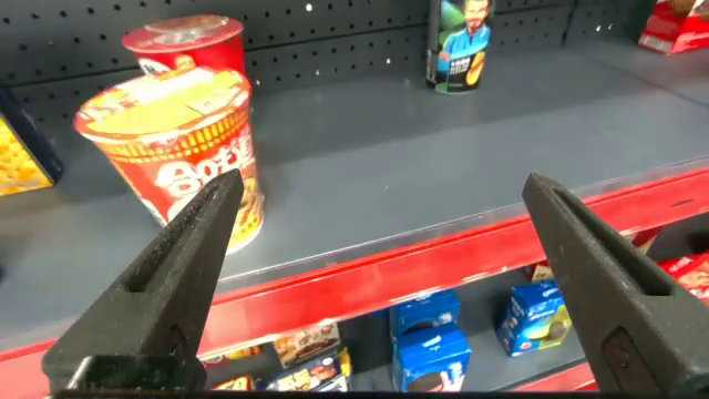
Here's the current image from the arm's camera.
Distance, point (x=337, y=198) to point (x=165, y=213) (cm)? Tell me briefly.
=> Looks like 13.1 cm.
Does the gap between the lens and point (x=337, y=198) exceed 60 cm?
=> No.
Which of point (x=470, y=54) or point (x=183, y=243) is the shorter distance from the camera? Tell me briefly.
=> Should be point (x=183, y=243).
Say the depth of point (x=165, y=213). (Unit: cm) Tell me briefly.
=> Depth: 23.8 cm.
Say the depth of point (x=447, y=142). (Unit: cm) Tell me briefly.
=> Depth: 36.8 cm.
Please tell me the depth of point (x=343, y=82) as seen from the camera. (Unit: cm) Tell me briefly.
=> It's about 47.0 cm away.
